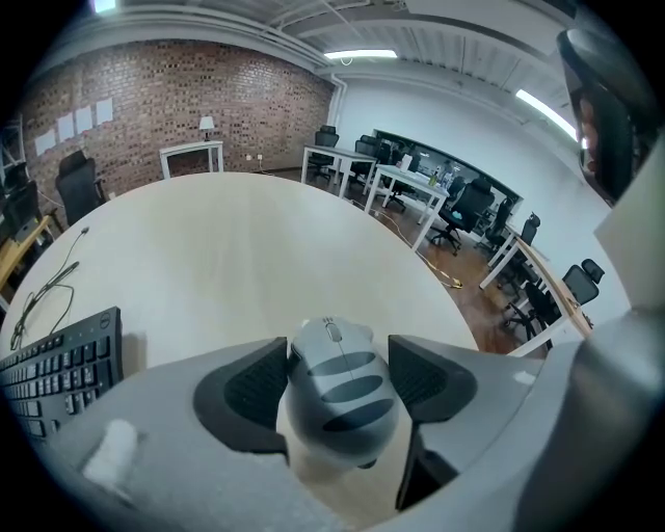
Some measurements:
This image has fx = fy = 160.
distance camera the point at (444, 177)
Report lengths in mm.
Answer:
1226 mm
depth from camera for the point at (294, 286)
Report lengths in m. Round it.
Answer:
0.17 m
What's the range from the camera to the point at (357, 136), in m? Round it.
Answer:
3.10 m
